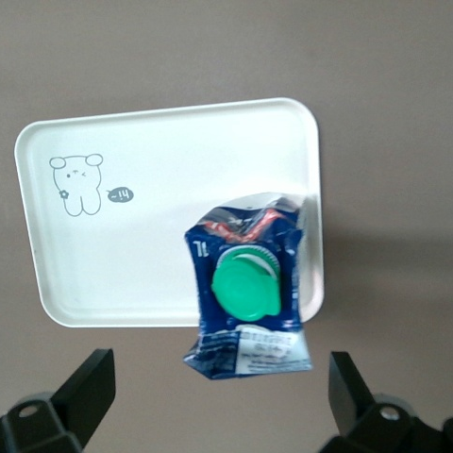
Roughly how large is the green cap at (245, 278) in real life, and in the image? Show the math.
Real size ≈ 3.5 cm
Edge pixels: (245, 245), (246, 321)
Size in the image = sqrt((246 - 245)^2 + (321 - 245)^2) = 76 px
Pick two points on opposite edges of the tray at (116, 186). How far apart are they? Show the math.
Real size ≈ 22.3 cm
Edge pixels: (164, 109), (175, 325)
Size in the image = sqrt((175 - 164)^2 + (325 - 109)^2) = 216 px
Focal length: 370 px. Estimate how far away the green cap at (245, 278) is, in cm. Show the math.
Distance = focal length * real size / size in the image = 370 * 3.5 / 76 = 17.0 cm
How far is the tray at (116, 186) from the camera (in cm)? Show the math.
Distance = focal length * real size / size in the image = 370 * 22.3 / 216 = 38.2 cm
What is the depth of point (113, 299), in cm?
39.9
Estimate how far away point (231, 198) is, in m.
0.362
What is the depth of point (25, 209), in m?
0.384
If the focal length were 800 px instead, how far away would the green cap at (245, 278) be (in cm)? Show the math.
Distance = focal length * real size / size in the image = 800 * 3.5 / 76 = 36.8 cm
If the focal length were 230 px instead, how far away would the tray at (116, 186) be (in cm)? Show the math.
Distance = focal length * real size / size in the image = 230 * 22.3 / 216 = 23.7 cm
